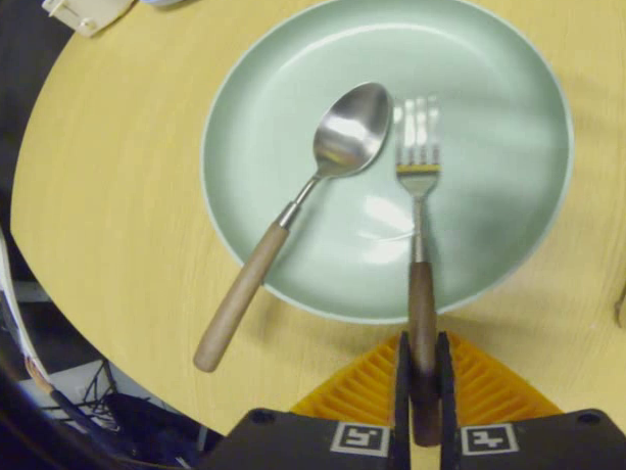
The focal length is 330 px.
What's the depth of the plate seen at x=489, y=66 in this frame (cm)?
14.1 centimeters.
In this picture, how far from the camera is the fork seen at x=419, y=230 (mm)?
153 millimeters.
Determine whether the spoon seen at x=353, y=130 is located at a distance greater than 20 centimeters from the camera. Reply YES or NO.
NO.
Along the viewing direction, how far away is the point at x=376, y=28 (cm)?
16.4 centimeters.
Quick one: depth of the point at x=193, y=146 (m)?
0.224 meters.
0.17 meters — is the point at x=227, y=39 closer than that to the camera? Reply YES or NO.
NO.
